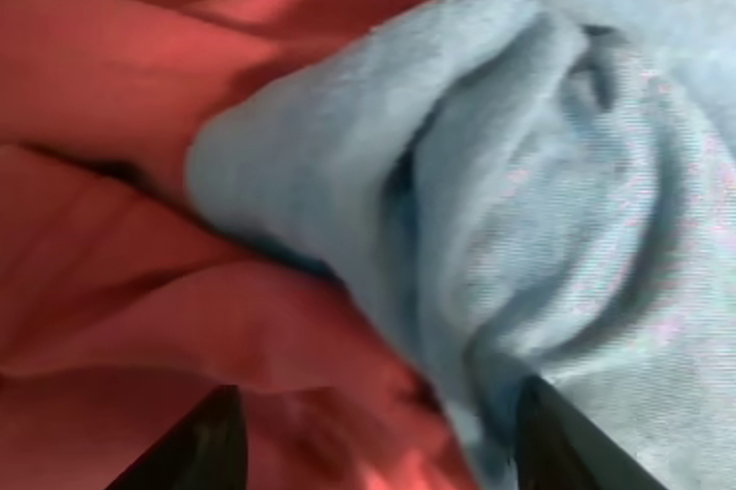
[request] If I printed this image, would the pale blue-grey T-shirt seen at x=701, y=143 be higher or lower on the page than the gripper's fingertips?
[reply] Higher.
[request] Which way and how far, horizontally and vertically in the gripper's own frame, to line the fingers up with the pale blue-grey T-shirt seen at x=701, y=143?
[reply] Right: 53 mm, up: 36 mm.
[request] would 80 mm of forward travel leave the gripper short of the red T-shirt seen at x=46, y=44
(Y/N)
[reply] N.
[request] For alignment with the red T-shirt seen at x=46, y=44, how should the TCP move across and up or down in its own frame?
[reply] Left: 55 mm, up: 50 mm.
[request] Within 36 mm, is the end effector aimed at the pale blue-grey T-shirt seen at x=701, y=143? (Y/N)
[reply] N.
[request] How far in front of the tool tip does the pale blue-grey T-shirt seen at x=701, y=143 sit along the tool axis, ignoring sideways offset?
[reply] Roughly 28 mm.
